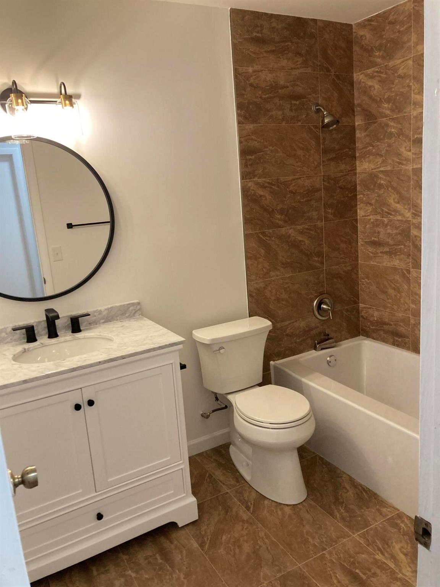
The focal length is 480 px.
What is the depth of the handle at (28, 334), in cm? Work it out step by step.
Edges: (11, 329), (35, 329)
Actual size ≈ 10.9 cm
Apparent size = 35 − 11 = 24 px
Distance from the camera = focal length × actual size ÷ apparent size = 480 × 10.9 ÷ 24 = 218.0 cm
